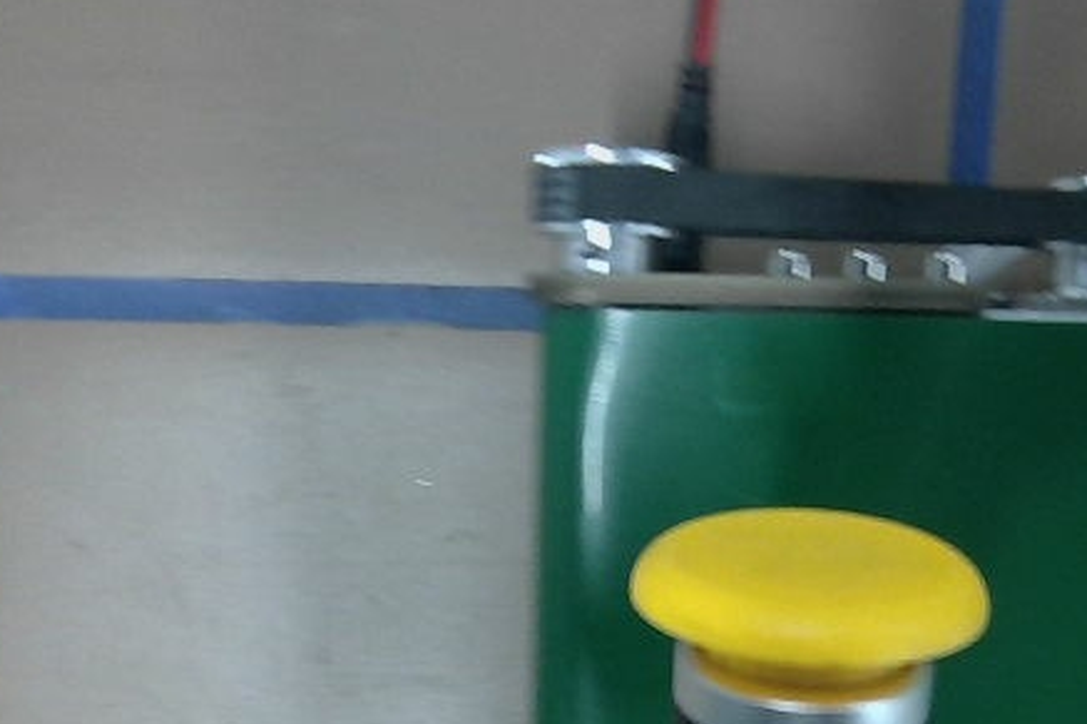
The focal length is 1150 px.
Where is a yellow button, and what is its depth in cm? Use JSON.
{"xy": [787, 593], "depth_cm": 12.5}
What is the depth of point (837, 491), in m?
0.20
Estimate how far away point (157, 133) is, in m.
0.25
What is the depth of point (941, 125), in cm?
25.9
